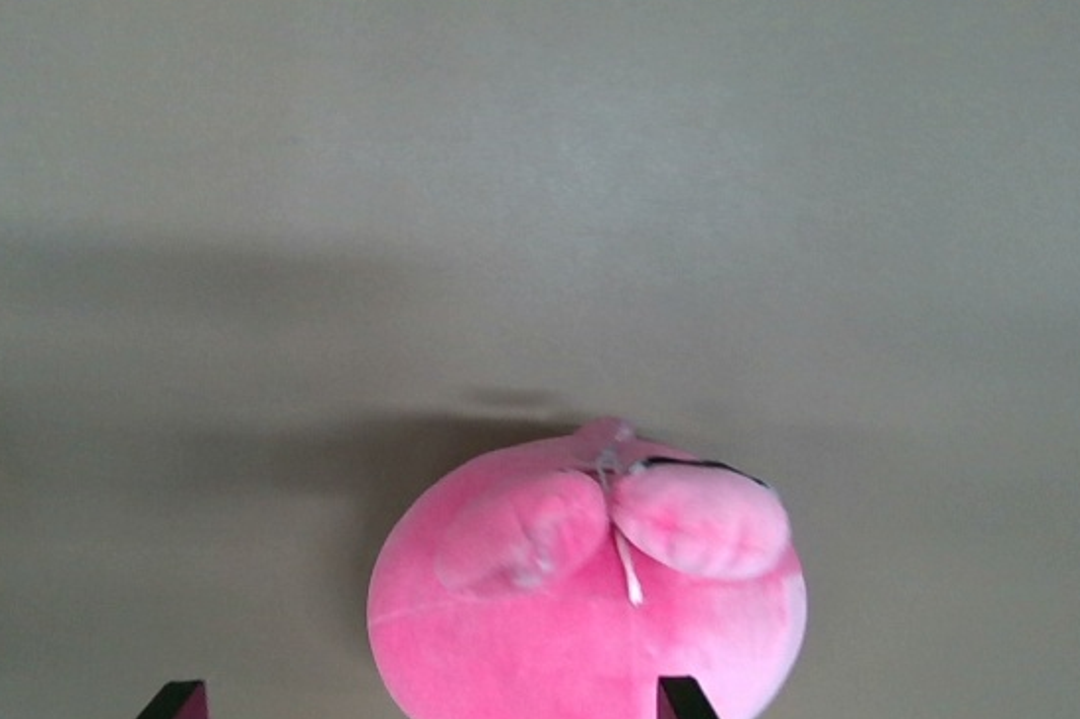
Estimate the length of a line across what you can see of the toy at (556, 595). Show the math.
Real size ~ 16.1 cm
Endpoints: (397, 525), (776, 692)
Size in the image = sqrt((776 - 397)**2 + (692 - 525)**2) = 414 px
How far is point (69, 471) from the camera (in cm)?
37.5
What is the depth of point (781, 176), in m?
0.36
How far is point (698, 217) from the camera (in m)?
0.36
